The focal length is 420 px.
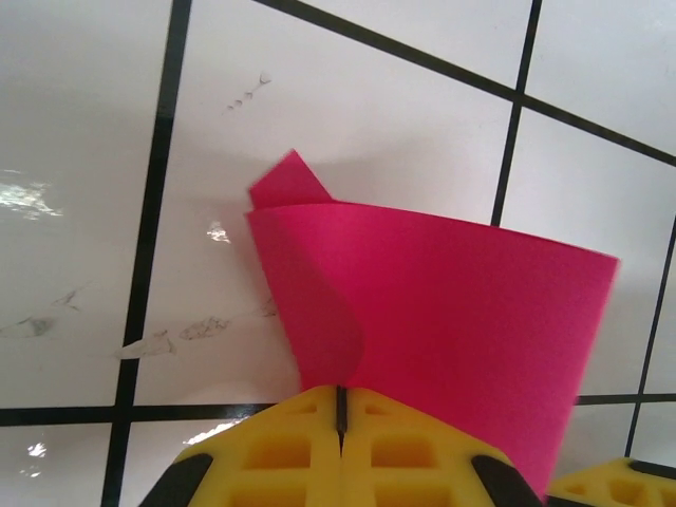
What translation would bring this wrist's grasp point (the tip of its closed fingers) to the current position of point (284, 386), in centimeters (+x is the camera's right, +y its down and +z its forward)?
(-1.5, 0.0, 1.7)

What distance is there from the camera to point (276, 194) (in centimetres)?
10.3

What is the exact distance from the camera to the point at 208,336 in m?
0.100

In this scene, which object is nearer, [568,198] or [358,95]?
[358,95]

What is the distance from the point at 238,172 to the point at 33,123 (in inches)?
1.61

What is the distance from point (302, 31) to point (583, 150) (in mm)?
107

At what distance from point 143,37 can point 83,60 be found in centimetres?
1.3

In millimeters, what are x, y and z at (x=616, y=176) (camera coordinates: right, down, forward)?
(105, -30, 155)

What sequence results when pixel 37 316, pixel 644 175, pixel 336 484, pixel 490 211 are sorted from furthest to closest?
pixel 644 175
pixel 490 211
pixel 37 316
pixel 336 484

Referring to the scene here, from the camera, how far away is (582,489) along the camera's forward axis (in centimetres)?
12.8

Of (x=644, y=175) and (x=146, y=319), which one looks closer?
(x=146, y=319)

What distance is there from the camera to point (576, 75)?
14.0cm

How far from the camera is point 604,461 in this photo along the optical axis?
0.570ft

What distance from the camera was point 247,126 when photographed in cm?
9.8

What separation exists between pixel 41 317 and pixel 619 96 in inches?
7.47

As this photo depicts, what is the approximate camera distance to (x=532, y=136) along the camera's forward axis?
0.444ft

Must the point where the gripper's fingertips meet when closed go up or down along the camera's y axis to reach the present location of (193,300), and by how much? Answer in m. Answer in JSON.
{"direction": "up", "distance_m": 0.024}

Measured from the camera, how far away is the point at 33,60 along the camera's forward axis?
0.263 ft

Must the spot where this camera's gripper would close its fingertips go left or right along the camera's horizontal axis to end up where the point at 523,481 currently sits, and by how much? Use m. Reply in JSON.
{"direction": "right", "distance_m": 0.025}

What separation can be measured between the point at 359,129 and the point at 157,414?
8.7 centimetres

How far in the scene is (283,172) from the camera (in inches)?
4.06

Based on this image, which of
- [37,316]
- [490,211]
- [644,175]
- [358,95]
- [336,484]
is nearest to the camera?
[336,484]

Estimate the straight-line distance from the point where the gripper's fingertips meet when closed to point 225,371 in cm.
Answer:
3.1

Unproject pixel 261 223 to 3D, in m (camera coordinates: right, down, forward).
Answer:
(-0.018, -0.008, 0.101)

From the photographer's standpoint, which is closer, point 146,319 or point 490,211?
point 146,319

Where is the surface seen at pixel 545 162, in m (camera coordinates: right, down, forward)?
(0.070, -0.031, 0.139)

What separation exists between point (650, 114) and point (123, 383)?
0.652 feet
